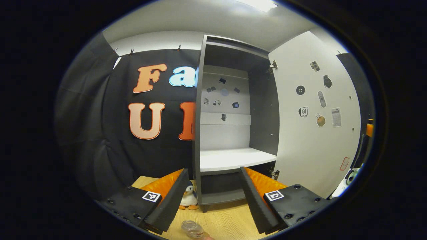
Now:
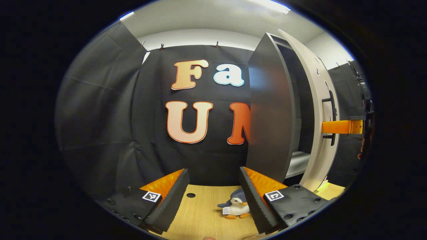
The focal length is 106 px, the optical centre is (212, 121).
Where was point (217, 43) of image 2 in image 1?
[179, 46]
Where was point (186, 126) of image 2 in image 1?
[144, 124]
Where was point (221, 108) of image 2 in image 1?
[172, 108]
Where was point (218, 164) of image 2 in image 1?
[172, 158]
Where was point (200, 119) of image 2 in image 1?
[155, 118]
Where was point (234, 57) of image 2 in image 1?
[191, 59]
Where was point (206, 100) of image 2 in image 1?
[160, 101]
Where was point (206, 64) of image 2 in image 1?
[164, 68]
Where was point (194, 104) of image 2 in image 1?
[150, 105]
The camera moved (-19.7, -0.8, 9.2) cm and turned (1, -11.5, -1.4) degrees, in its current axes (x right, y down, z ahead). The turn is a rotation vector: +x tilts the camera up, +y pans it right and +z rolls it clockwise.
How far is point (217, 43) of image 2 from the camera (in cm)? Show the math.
Match in image 1: (179, 46)
Lens distortion: too large to triangulate
Estimated depth: about 77.4 cm
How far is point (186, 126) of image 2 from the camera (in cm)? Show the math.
Match in image 1: (144, 124)
Lens distortion: too large to triangulate
Estimated depth: about 68.4 cm
